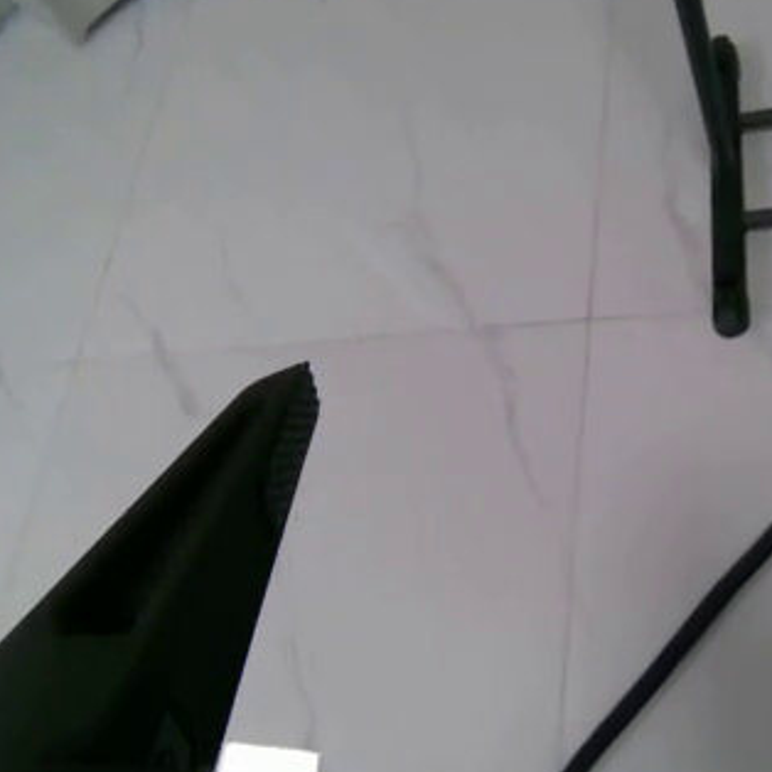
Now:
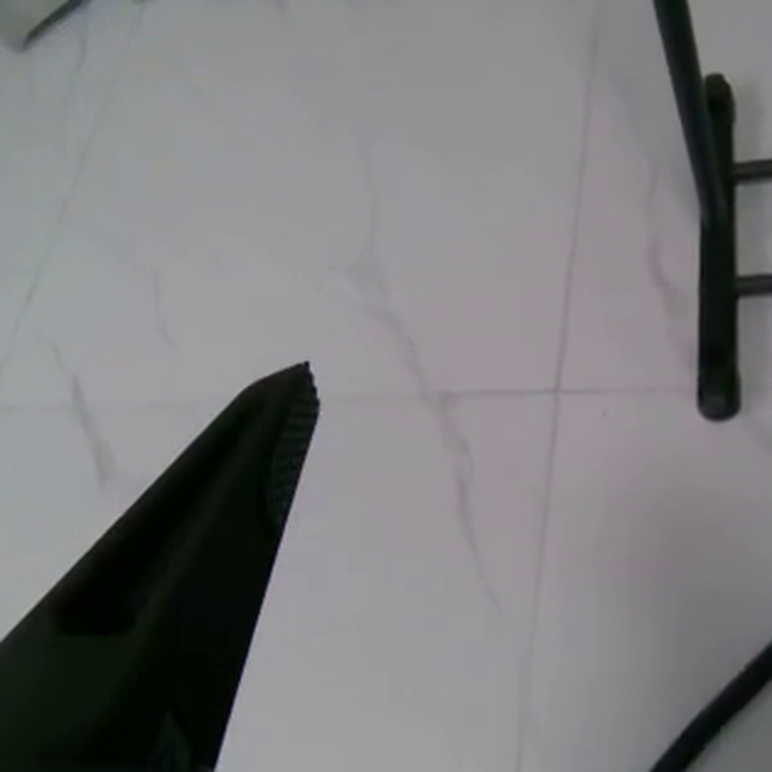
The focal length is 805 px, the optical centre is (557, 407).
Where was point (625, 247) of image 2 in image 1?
[645, 192]
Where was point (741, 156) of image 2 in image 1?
[746, 107]
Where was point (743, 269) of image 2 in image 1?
[750, 205]
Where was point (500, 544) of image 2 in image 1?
[543, 452]
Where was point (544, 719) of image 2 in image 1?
[587, 594]
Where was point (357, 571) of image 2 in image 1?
[418, 481]
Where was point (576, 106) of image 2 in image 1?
[596, 70]
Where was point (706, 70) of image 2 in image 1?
[713, 32]
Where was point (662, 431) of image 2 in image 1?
[682, 349]
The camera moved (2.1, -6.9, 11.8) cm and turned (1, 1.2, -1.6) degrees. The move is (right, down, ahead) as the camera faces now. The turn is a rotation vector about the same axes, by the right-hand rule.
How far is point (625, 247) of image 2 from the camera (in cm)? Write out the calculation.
In image 1: (645, 192)
Lens distortion: small
Corrected for the turn = (645, 192) rotated by (-1, -1.2, 1.6) degrees = (633, 210)
Disparity in y = 210 - 247 = -37 px
Pixels from centre = 210 - 407 = -197 px
Depth = (focal length * move down - pixels from centre * move ahead) / disparity = (805 * (-6.9) - (-197) * 11.8) / (-37) = (-5554.5 - (-2324.6)) / (-37) = -3229.9 / (-37) = 87.3 cm
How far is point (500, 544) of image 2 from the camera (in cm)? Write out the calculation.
In image 1: (543, 452)
Lens distortion: small
Corrected for the turn = (543, 452) rotated by (-1, -1.2, 1.6) degrees = (525, 465)
Disparity in y = 465 - 544 = -79 px
Pixels from centre = 465 - 407 = 58 px
Depth = (focal length * move down - pixels from centre * move ahead) / disparity = (805 * (-6.9) - 58 * 11.8) / (-79) = (-5554.5 - 684.4) / (-79) = -6238.9 / (-79) = 79.0 cm
